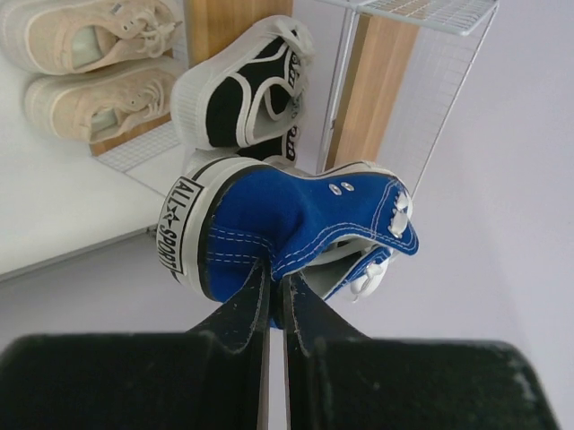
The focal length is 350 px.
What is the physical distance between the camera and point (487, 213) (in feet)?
1.728

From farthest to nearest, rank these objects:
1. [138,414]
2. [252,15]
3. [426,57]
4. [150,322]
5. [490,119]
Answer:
[150,322], [490,119], [426,57], [252,15], [138,414]

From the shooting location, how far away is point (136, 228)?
0.748 meters

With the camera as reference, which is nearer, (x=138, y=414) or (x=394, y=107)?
(x=138, y=414)

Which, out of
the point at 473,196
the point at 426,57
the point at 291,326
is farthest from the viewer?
the point at 473,196

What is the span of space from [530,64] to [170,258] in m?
0.512

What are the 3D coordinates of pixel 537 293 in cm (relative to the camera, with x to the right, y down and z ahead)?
(38.3, 11.5, 53.0)

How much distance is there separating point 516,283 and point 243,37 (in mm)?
526

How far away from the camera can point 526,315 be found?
0.547m

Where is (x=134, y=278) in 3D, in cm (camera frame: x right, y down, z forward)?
(-29.8, 11.7, 68.2)

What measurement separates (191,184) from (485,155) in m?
0.490

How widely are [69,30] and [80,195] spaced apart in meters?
0.289

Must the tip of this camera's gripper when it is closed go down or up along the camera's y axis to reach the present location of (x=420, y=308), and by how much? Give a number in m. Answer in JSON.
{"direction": "down", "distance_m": 0.142}

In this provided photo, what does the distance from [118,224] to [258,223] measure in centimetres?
64.3

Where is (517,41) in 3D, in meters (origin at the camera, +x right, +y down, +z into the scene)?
(0.293, -0.224, 0.440)

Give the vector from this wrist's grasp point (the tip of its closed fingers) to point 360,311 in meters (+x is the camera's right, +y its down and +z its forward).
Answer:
(0.147, 0.163, 0.538)

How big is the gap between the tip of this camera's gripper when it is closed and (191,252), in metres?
0.037

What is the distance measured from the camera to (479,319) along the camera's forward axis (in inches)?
22.95

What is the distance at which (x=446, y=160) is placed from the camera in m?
0.528

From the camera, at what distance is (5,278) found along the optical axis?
0.540 metres

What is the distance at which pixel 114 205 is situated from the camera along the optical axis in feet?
2.181

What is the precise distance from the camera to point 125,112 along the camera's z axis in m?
0.493

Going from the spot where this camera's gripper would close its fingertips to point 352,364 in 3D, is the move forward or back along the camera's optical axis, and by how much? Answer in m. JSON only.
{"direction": "back", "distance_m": 0.117}

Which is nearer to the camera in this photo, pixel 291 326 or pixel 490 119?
pixel 291 326

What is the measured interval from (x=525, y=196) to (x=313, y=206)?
1.564 ft

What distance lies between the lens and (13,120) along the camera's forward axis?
455 millimetres

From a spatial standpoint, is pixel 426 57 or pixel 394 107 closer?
pixel 426 57
